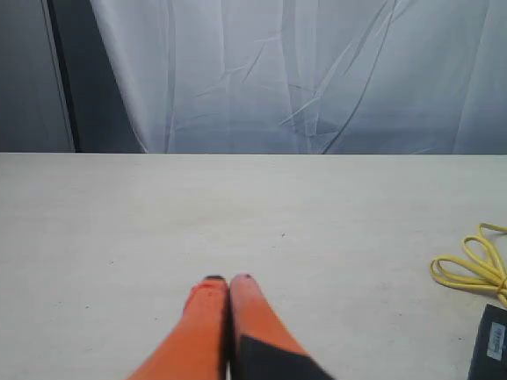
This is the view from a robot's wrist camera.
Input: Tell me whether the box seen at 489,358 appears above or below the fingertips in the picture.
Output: below
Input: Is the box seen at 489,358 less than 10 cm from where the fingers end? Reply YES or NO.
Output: NO
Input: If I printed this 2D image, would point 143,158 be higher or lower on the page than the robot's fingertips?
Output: higher
